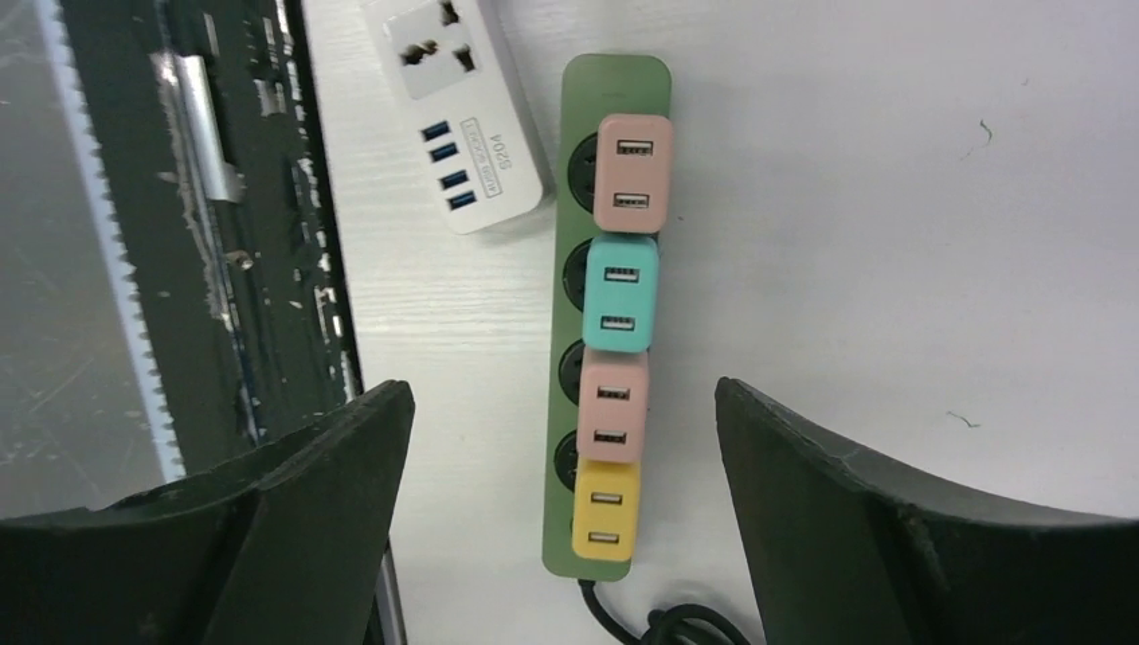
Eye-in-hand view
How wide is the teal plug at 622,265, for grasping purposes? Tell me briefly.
A grasp on the teal plug at 622,265 requires a jaw opening of about 2.5 cm.
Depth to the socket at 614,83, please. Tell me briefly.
The range from the camera to the socket at 614,83 is 23.9 cm.
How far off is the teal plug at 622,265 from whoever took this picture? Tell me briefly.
The camera sees the teal plug at 622,265 at a depth of 20.9 cm.
